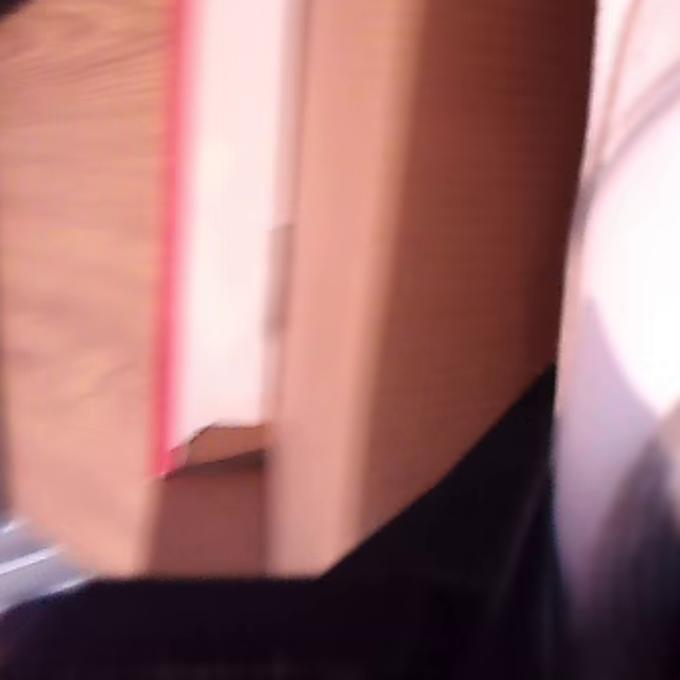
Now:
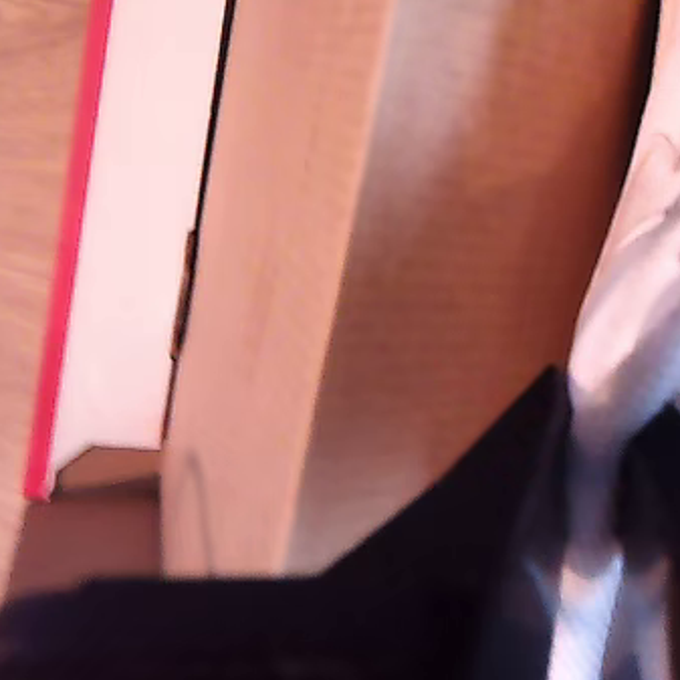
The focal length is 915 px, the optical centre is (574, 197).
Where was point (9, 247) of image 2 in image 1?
[127, 239]
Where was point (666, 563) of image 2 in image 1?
on the gripper
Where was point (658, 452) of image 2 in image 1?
on the gripper
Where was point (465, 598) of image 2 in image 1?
on the gripper
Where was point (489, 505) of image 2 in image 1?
on the gripper
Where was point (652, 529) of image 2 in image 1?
on the gripper
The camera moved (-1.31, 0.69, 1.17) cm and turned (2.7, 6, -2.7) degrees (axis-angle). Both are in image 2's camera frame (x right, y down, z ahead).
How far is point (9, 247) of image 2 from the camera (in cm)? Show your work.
Same point in image 1: (127, 239)
Lens distortion: small
With the camera's turn undone = (127, 239) rotated by (-2.7, -6, 2.7) degrees = (-3, 261)
Parallax in y = 261 − 247 = 14 px
Pixels from centre = 261 − 197 = 64 px
Depth = (focal length × move down − pixels from centre × move ahead) ÷ parallax = (915 × 0.69 − 64 × 1.17) ÷ 14 = (631.35 − 74.88) ÷ 14 = 556.47 ÷ 14 = 39.7 cm
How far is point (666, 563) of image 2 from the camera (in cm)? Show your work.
Same point in image 1: it moves with the camera, so can't triangulate
Depth by eye ≈ 9.0 cm
